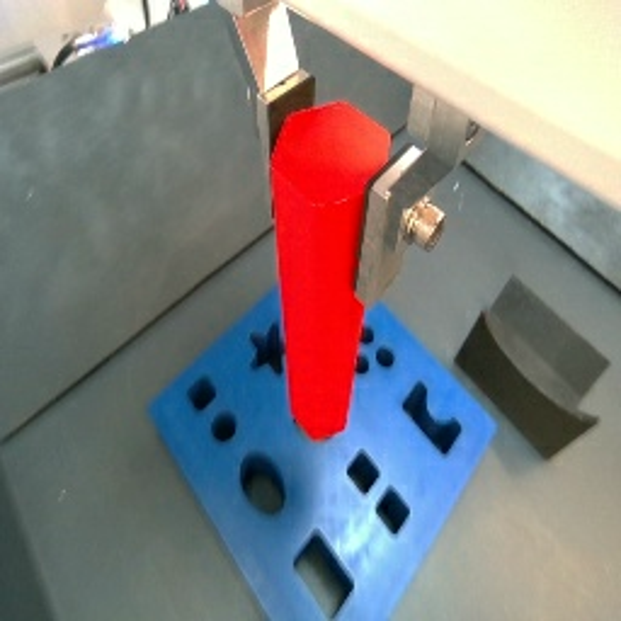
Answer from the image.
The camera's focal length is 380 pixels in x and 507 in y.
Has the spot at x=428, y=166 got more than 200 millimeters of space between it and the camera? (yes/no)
no

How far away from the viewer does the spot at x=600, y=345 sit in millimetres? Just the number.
460

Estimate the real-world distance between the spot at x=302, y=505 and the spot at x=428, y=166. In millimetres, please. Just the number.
253

